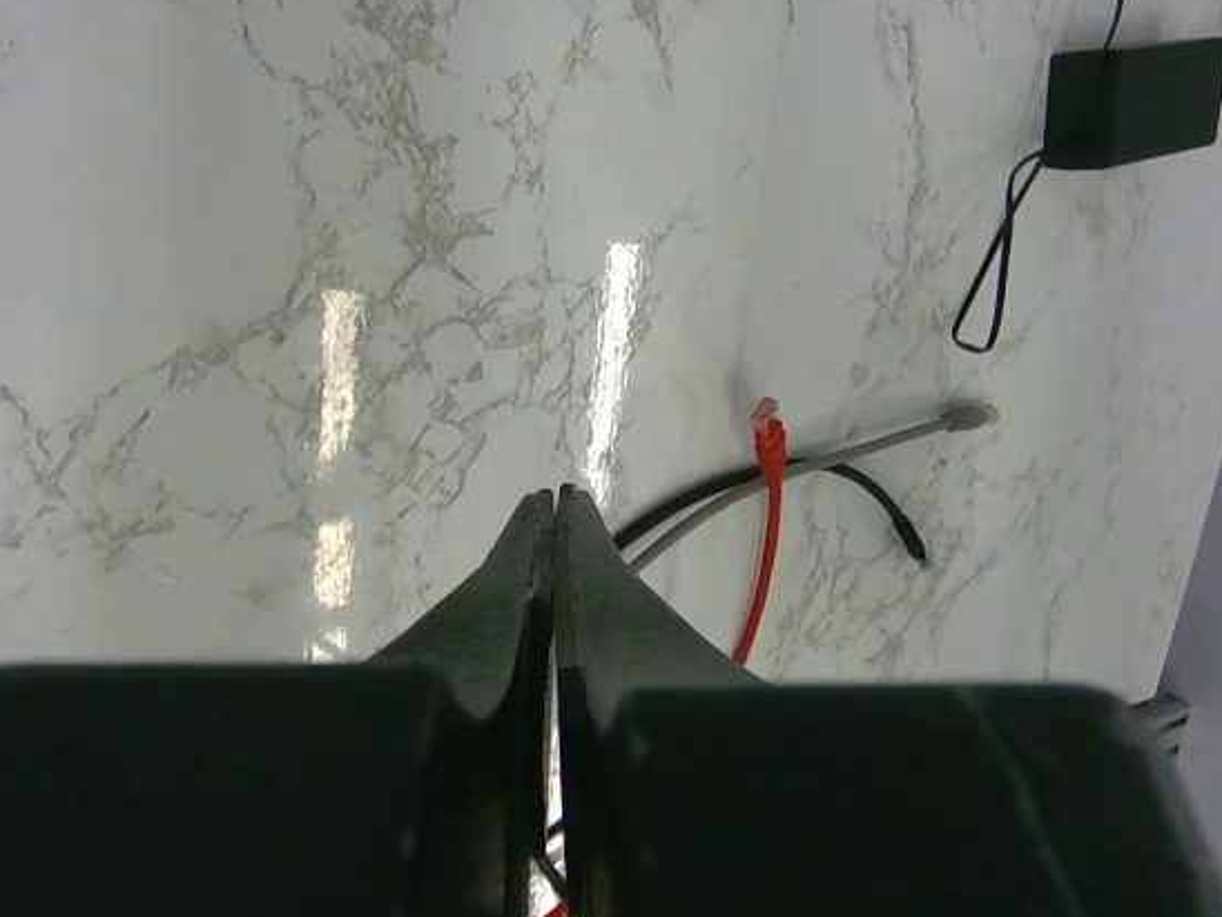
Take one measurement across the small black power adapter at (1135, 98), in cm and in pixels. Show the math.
Real span ≈ 5.6 cm
Edge pixels: (1131, 50), (1141, 159)
Span in pixels = √((1141 − 1131)² + (159 − 50)²) = 109 px
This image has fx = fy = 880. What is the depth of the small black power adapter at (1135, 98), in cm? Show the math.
Distance from the camera = focal length × real span / span in pixels = 880 × 5.6 / 109 = 45.2 cm
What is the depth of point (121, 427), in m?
0.271
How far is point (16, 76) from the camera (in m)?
0.236
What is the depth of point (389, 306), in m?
0.305
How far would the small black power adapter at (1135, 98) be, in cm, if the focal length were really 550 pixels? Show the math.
Distance from the camera = focal length × real span / span in pixels = 550 × 5.6 / 109 = 28.3 cm
